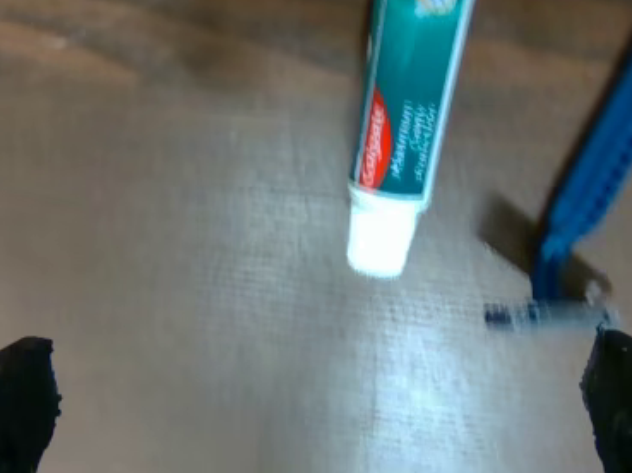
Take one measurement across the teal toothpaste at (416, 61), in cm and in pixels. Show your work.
Real size ~ 2.1 cm
Edges: (369, 50), (458, 71)
Size in pixels = sqrt((458 - 369)**2 + (71 - 50)**2) = 91 px
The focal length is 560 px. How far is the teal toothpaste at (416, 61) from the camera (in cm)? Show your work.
Distance from the camera = focal length * real size / size in pixels = 560 * 2.1 / 91 = 12.9 cm
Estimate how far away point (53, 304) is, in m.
0.18
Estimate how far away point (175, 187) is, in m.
0.17
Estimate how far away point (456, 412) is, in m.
0.18
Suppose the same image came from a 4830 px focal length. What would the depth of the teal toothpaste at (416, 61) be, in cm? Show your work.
Distance from the camera = focal length * real size / size in pixels = 4830 * 2.1 / 91 = 111.5 cm
